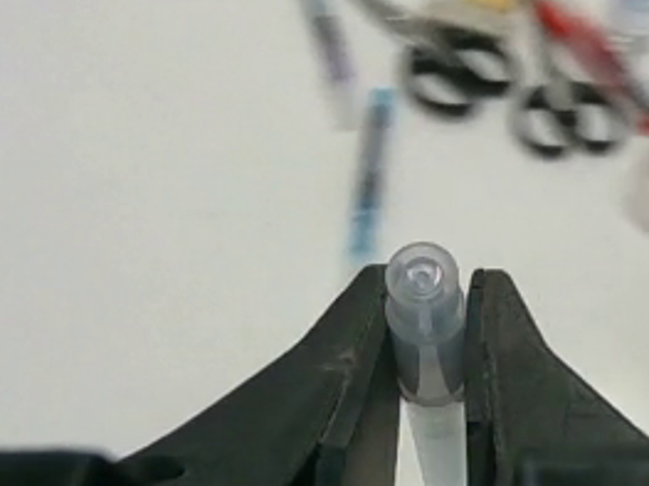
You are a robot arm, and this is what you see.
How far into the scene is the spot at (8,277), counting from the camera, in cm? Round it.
Around 47 cm.
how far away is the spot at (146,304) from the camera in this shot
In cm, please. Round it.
It's roughly 46 cm from the lens.
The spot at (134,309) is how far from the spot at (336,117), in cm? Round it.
approx 15 cm
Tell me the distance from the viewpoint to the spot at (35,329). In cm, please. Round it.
It's roughly 46 cm from the lens.
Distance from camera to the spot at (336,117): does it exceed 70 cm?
no
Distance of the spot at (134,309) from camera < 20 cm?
no
